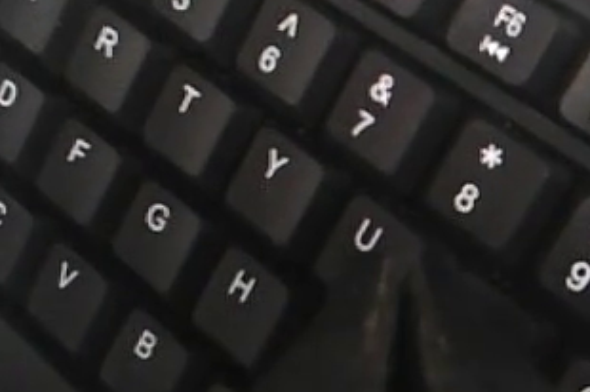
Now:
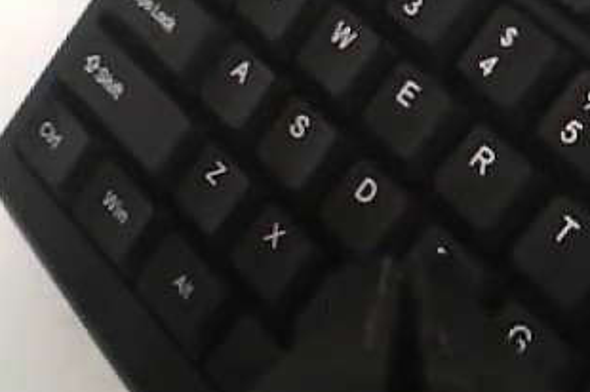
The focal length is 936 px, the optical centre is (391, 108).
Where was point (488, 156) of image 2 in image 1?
[111, 39]
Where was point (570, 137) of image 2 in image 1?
[181, 5]
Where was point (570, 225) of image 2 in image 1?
[190, 96]
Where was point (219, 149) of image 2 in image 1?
out of view
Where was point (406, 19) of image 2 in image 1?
out of view
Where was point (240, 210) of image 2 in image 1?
out of view
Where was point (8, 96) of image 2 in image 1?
out of view
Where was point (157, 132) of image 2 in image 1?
out of view
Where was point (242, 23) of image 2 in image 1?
out of view
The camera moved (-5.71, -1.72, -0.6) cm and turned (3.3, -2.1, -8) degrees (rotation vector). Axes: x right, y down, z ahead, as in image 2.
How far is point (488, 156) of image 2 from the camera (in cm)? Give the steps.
Match in image 1: (111, 39)
Lens distortion: small
Without the rotation = (111, 39) rotated by (-3.3, 2.1, 8) degrees = (157, 58)
Shift in x = 157 - 488 = -331 px
Pixels from centre = 157 - 391 = -234 px
Depth = (focal length × move right - pixels from centre × move ahead) / shift = (936 × (-5.71) - (-234) × (-0.6)) / (-331) = (-5344.56 - 140.4) / (-331) = -5484.96 / (-331) = 16.6 cm
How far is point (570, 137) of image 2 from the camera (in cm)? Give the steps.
Match in image 1: (181, 5)
Lens distortion: small
Without the rotation = (181, 5) rotated by (-3.3, 2.1, 8) degrees = (230, 34)
Shift in x = 230 - 570 = -340 px
Pixels from centre = 230 - 391 = -161 px
Depth = (focal length × move right - pixels from centre × move ahead) / shift = (936 × (-5.71) - (-161) × (-0.6)) / (-340) = (-5344.56 - 96.6) / (-340) = -5441.16 / (-340) = 16.0 cm
